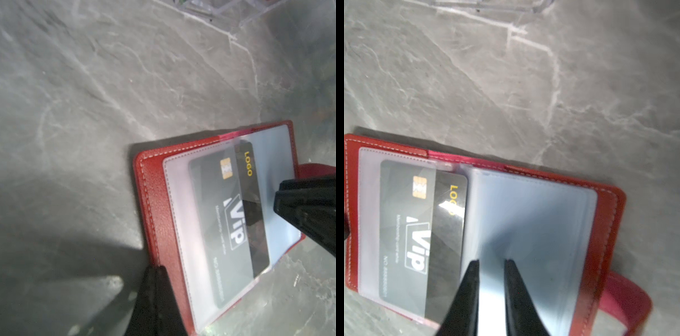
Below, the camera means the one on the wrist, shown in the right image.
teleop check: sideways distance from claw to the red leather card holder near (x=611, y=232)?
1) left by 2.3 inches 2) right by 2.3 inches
2) right by 2.3 inches
